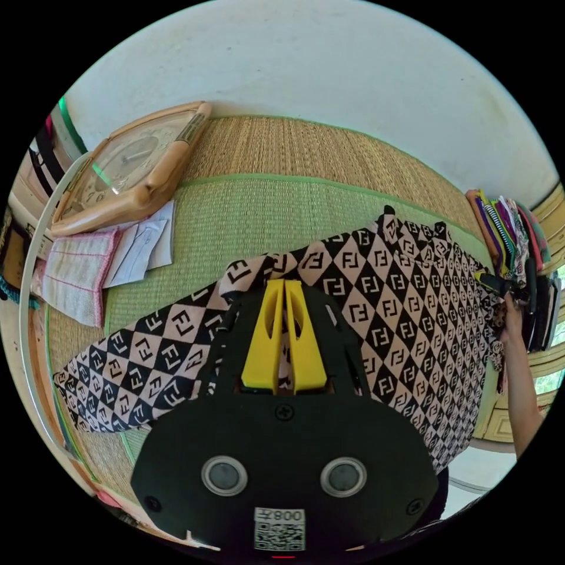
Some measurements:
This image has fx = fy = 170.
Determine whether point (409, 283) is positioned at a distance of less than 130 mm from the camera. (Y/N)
N.
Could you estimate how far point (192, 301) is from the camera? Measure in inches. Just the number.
6.4
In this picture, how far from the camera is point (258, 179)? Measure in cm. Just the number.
22.0
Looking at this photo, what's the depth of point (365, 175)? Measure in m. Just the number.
0.262
